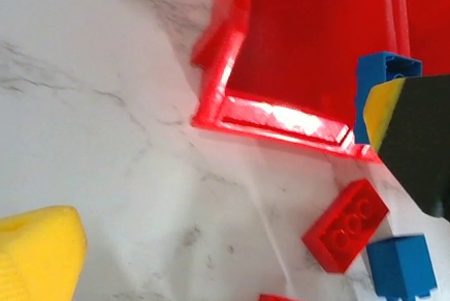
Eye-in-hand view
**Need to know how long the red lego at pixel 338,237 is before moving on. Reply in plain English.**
Around 6.6 cm, longest side.

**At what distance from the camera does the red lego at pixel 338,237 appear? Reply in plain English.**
Its depth is about 27.7 cm.

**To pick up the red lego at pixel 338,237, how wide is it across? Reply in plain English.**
Looks like 3.6 cm.

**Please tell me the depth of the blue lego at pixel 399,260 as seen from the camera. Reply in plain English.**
28.0 cm.

